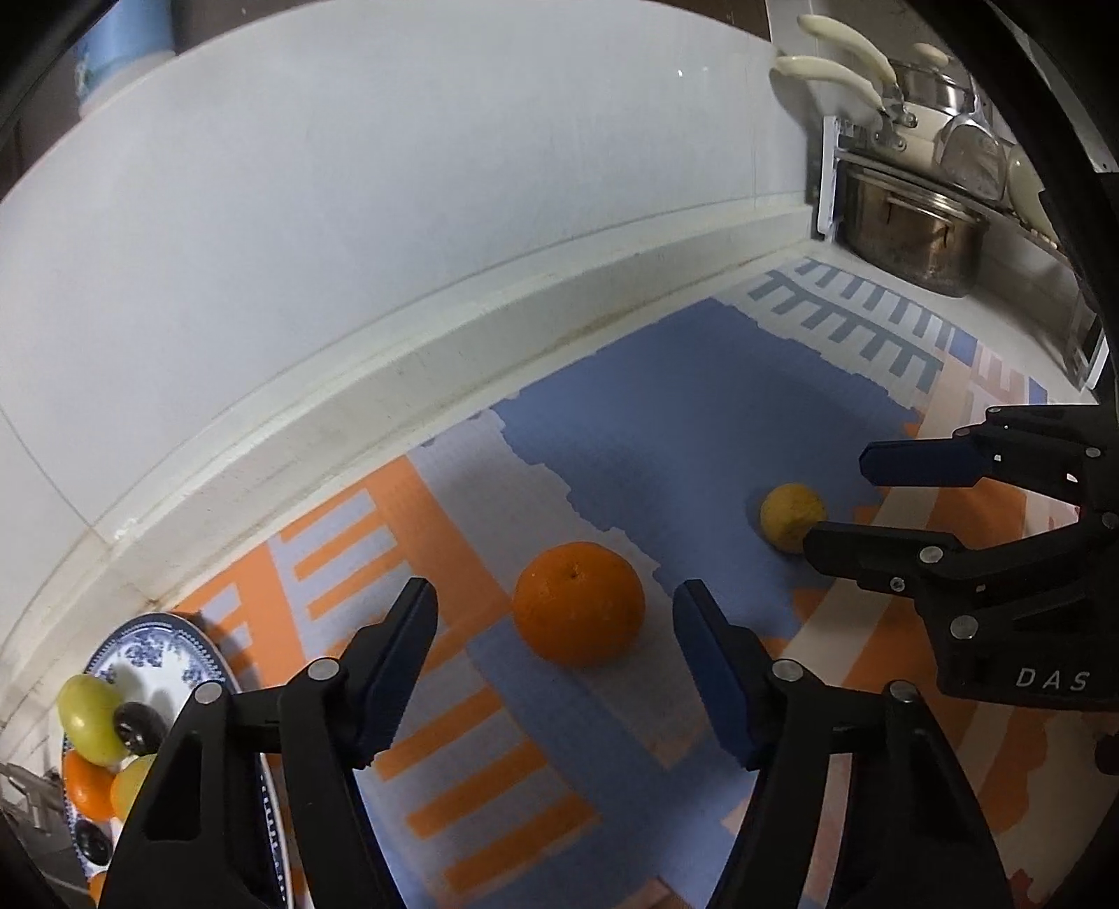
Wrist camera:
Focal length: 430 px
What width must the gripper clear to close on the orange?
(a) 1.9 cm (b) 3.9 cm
(b) 3.9 cm
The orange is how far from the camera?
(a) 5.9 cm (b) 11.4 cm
(b) 11.4 cm
